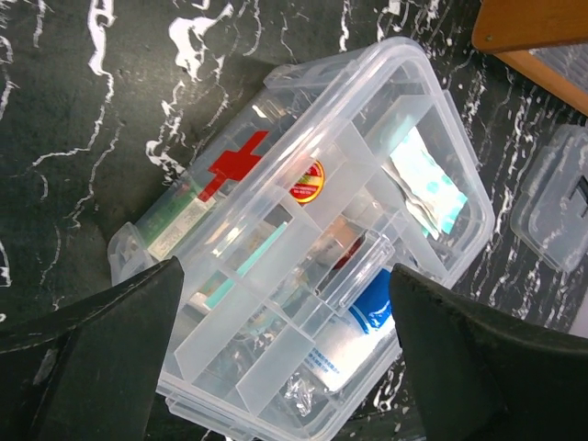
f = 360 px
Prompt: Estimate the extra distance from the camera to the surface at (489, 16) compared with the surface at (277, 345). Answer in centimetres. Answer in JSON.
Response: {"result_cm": 14.6}

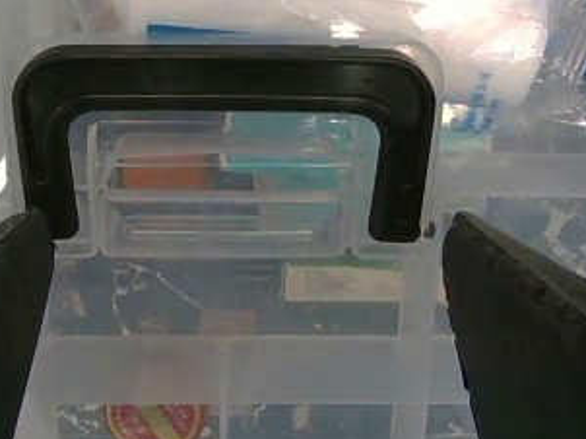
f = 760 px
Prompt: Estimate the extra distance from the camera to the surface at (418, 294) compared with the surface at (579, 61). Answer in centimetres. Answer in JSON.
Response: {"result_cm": 2.3}

